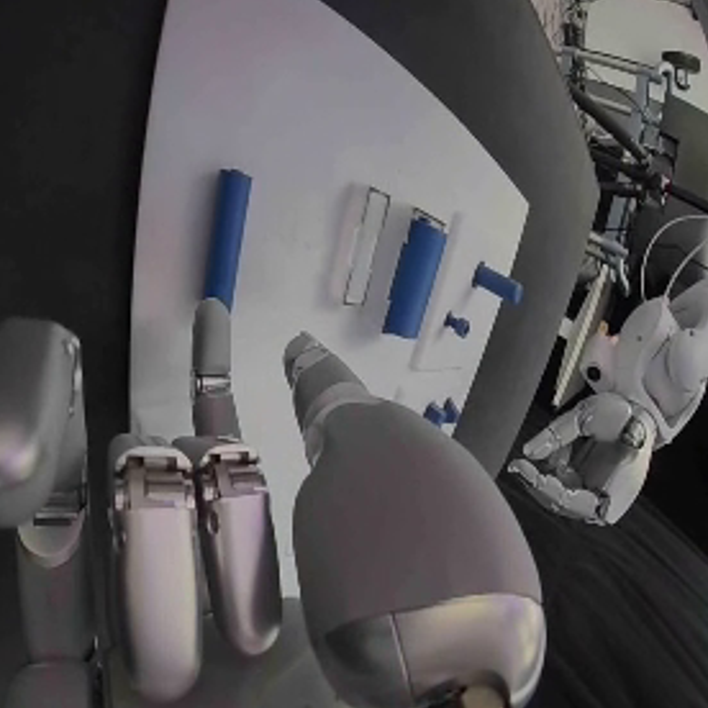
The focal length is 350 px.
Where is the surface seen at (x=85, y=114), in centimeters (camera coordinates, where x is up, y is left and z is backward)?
(7.7, 9.5, -9.3)

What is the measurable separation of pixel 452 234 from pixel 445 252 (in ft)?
0.04

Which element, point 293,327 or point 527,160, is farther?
point 527,160

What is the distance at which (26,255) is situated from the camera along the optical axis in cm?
9.2

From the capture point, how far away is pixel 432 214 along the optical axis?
0.25 metres

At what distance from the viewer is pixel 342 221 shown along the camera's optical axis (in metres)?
0.19

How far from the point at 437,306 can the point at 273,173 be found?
0.17 metres

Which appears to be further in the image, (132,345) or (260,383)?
(260,383)

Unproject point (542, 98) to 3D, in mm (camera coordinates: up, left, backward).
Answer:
(225, -216, -327)

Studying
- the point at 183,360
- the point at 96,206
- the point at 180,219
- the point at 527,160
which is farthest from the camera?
the point at 527,160

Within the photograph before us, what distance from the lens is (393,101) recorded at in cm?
18.9

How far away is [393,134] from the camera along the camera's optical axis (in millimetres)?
198

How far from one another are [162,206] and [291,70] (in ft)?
0.26

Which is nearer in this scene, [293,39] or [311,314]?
[293,39]

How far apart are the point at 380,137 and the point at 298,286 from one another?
0.09 meters

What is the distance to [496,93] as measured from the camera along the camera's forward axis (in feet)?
0.87

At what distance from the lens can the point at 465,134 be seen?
0.25 m

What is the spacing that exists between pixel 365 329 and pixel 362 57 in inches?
5.41

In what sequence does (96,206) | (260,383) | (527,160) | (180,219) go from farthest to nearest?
(527,160)
(260,383)
(180,219)
(96,206)

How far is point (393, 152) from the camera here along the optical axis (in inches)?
7.97

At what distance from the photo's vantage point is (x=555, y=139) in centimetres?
38.4

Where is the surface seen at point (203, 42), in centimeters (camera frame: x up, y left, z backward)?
(10.4, 5.4, -11.1)

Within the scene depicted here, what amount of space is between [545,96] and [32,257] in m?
0.46
